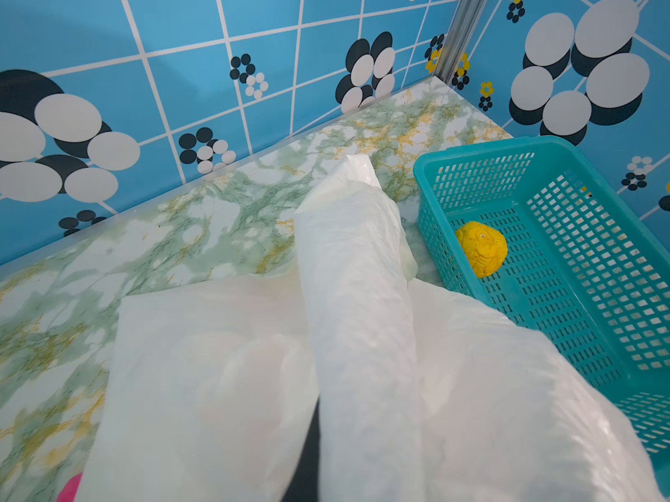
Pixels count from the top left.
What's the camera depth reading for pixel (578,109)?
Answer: Around 501 mm.
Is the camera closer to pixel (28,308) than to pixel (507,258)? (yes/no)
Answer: yes
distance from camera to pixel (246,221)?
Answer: 413 mm from the camera.
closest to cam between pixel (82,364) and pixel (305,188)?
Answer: pixel (82,364)
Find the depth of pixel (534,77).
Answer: 528 mm from the camera.
